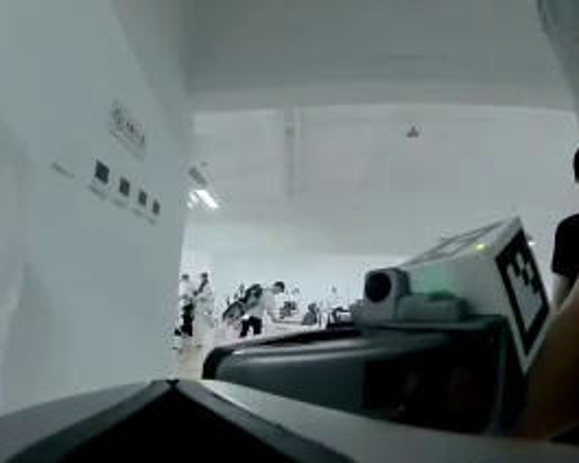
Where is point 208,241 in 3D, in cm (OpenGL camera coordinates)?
(-151.3, -19.1, -615.2)

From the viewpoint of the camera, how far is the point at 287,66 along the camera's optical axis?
1.633 meters

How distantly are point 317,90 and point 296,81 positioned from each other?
11.7 cm

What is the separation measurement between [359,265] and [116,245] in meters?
6.281

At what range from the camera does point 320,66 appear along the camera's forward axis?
1.629 meters

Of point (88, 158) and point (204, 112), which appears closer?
point (88, 158)

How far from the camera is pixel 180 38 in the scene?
57.89 inches

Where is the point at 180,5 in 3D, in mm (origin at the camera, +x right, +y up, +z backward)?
(-505, 1218, -1482)

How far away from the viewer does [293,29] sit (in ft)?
5.526

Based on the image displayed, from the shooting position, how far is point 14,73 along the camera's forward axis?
0.458 m

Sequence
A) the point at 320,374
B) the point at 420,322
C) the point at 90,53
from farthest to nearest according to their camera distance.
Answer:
the point at 90,53
the point at 420,322
the point at 320,374

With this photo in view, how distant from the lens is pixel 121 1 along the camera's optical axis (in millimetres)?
874

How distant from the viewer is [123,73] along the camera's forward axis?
0.913 meters

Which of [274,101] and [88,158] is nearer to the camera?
[88,158]

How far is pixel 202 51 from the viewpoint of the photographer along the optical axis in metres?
1.663

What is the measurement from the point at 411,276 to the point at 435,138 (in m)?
4.482

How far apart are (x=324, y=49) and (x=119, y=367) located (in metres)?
1.747

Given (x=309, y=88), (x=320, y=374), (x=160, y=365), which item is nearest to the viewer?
(x=320, y=374)

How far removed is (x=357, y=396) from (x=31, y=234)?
2.247ft

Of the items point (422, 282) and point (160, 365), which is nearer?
point (422, 282)

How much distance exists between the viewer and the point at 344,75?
5.314 ft

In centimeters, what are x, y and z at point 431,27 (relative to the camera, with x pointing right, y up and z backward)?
(83.0, 107.8, -167.8)

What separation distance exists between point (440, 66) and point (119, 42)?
1534mm
